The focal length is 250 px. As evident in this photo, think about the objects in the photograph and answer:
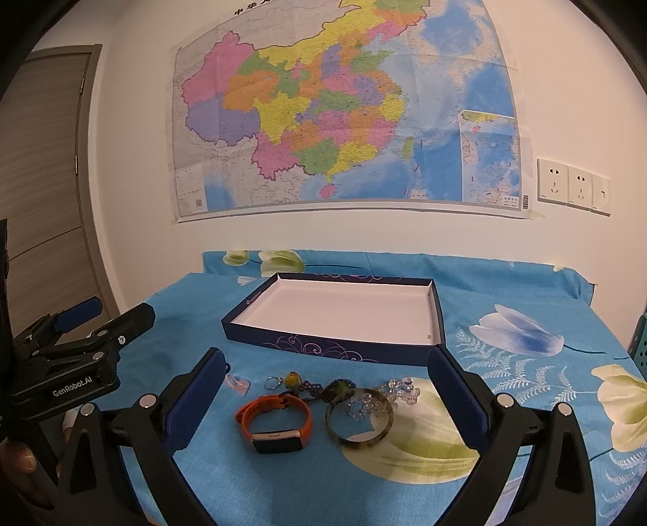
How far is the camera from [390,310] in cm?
38.0

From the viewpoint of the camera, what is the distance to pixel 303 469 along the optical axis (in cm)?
16.0

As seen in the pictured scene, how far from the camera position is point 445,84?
0.328 metres

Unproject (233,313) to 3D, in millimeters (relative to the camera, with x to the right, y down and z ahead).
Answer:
(-140, 51, 358)

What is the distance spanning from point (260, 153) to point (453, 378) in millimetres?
582

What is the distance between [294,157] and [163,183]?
49.4cm

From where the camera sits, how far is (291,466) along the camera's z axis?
163 millimetres

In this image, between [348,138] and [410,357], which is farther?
[348,138]

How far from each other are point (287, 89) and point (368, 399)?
59.3 cm

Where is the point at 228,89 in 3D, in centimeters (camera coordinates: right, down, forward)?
(-25.0, -49.1, 46.3)

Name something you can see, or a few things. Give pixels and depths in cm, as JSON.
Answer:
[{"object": "orange watch", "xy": [275, 421], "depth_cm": 21.0}, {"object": "open box", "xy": [324, 344], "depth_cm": 28.8}]

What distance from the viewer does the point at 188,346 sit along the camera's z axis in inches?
12.65

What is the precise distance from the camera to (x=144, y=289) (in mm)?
923

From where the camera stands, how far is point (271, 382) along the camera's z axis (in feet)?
0.859

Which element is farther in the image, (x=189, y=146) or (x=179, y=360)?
(x=189, y=146)

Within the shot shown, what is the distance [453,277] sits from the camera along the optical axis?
1.473 ft

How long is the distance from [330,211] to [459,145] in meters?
0.304

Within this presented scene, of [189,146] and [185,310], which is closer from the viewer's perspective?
[185,310]
